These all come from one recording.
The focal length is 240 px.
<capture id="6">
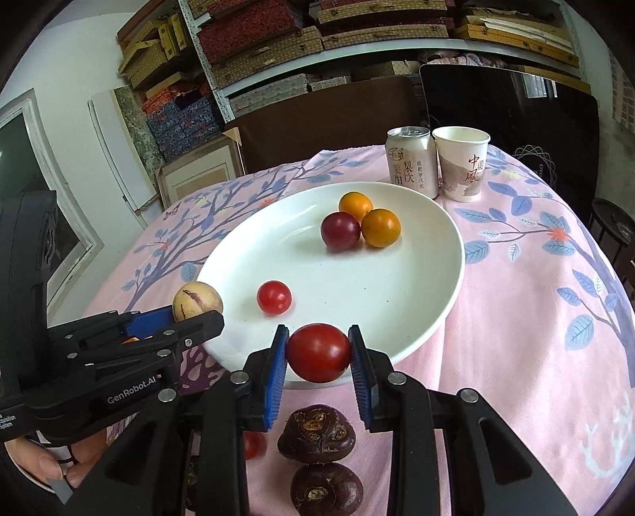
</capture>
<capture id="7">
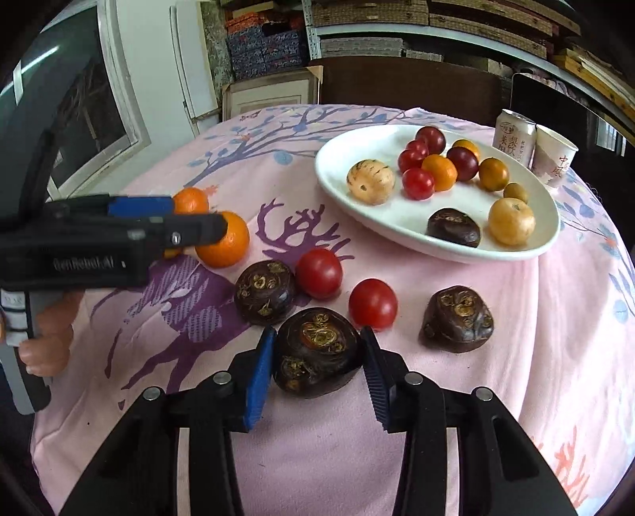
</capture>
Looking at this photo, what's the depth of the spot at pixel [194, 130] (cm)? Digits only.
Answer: 113.2
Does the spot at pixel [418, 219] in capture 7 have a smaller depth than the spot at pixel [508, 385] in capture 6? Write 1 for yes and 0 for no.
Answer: 0
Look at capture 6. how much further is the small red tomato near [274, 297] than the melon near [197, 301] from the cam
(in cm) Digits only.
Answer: 4.4
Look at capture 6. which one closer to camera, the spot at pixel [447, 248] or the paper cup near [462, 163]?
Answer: spot at pixel [447, 248]
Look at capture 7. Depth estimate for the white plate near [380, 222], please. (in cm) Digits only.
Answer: 14.3
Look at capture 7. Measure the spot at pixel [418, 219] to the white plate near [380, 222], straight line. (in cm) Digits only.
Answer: 6.4
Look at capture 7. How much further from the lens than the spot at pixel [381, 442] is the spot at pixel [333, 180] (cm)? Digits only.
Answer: 11.2
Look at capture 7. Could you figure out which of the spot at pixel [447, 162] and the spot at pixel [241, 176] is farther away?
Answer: spot at pixel [241, 176]
